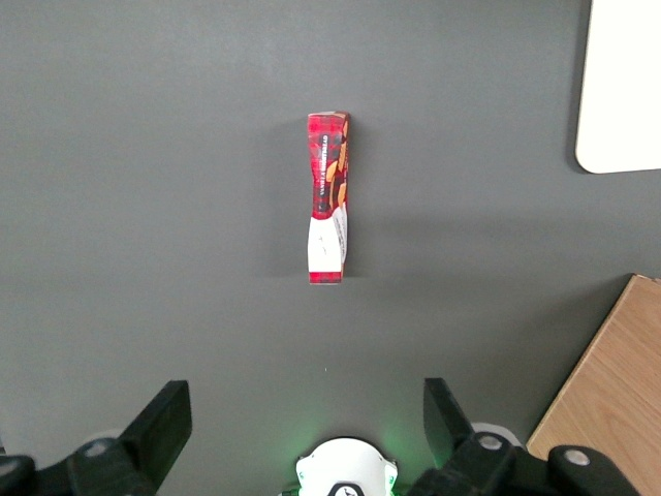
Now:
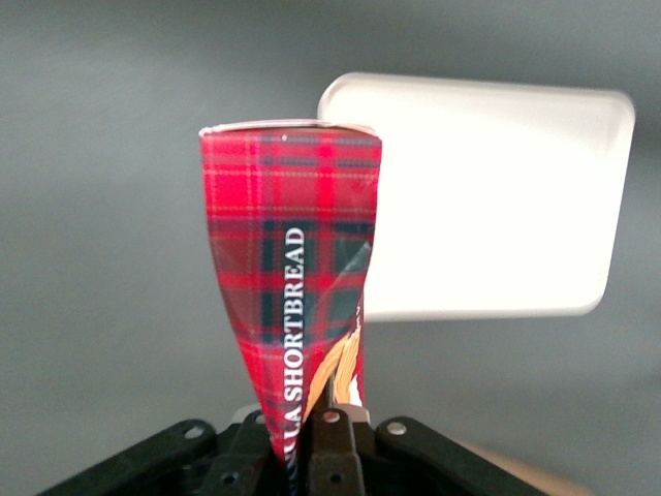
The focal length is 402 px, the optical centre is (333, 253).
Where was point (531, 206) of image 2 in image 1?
out of view
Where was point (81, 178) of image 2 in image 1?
[413, 61]
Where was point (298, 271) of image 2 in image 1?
out of view
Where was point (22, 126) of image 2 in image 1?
[375, 25]
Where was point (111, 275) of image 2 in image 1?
[429, 138]
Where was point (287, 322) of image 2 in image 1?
out of view
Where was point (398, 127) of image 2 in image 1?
out of view
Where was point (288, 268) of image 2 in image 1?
out of view
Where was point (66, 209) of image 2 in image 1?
[401, 88]
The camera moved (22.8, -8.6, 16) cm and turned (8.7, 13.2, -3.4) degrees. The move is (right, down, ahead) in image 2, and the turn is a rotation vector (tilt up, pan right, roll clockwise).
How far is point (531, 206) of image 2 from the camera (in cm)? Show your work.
Match in image 1: out of view, so can't triangulate
Depth by eye ≈ 45.2 cm
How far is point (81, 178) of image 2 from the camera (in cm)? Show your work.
Match in image 1: (413, 61)
Lens distortion: small
Without the rotation = (413, 61) rotated by (-8.7, -13.2, 3.4) degrees = (326, 137)
Disparity in x = 326 − 81 = 245 px
Pixels from centre = 326 − 333 = -7 px
Depth = (focal length × move right − pixels from centre × move ahead) / disparity = (402 × 22.8 − (-7) × 16) / 245 = (9165.6 − (-112)) / 245 = 9277.6 / 245 = 37.9 cm
